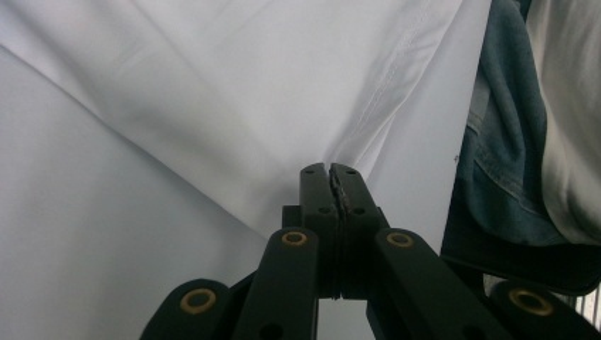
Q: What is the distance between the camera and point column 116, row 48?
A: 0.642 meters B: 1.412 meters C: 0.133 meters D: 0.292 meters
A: C
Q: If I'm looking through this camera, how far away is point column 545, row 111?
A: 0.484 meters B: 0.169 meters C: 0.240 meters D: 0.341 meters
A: C
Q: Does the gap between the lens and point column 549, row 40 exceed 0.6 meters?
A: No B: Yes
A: A
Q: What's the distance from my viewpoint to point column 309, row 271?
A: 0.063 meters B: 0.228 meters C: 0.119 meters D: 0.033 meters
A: A
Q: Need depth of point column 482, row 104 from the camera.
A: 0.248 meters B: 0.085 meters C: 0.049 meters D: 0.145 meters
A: A
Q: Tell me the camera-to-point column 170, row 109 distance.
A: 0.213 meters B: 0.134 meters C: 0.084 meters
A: B
